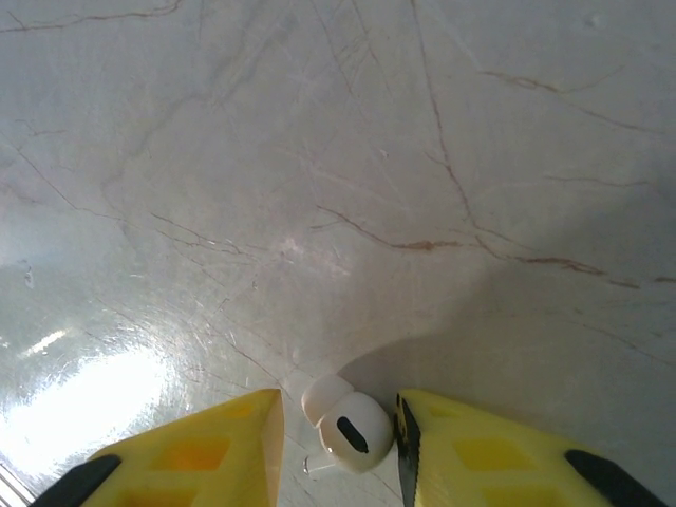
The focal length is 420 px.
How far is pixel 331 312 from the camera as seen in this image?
9.4 cm

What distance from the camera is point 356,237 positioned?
85mm

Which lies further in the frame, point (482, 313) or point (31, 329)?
point (31, 329)

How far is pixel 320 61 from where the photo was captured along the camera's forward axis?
0.077 metres

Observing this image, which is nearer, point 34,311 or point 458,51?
point 458,51

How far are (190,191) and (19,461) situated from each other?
0.239 m

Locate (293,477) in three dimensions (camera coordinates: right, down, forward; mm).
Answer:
(-12, 65, 119)

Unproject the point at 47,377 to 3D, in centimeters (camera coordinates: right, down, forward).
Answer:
(-12.7, 5.4, 18.2)

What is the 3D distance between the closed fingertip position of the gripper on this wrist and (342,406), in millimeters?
5

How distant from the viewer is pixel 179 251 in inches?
4.43

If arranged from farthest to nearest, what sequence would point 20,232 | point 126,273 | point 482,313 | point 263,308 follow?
point 20,232
point 126,273
point 263,308
point 482,313

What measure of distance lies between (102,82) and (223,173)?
1.74 inches

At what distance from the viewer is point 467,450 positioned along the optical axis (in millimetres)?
69

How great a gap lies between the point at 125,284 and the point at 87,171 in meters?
0.036

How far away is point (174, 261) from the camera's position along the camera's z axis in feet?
0.377

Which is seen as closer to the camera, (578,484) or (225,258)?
(578,484)

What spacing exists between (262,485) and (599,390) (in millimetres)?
60

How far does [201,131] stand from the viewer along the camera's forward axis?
0.314ft

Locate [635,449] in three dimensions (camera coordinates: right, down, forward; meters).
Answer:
(0.052, 0.034, 0.071)

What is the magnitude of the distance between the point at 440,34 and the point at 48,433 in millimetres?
244

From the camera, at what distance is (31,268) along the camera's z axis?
158mm

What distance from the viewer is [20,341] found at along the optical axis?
184mm

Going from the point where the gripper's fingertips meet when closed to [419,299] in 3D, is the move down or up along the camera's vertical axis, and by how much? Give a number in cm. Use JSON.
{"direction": "up", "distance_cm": 2.6}

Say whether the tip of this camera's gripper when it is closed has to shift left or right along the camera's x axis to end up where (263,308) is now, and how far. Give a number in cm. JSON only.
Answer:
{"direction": "left", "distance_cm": 1.9}

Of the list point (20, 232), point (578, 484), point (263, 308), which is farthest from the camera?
point (20, 232)

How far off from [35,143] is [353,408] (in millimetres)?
127

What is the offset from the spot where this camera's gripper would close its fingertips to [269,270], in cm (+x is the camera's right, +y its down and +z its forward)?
(-1.7, -3.1, 0.6)
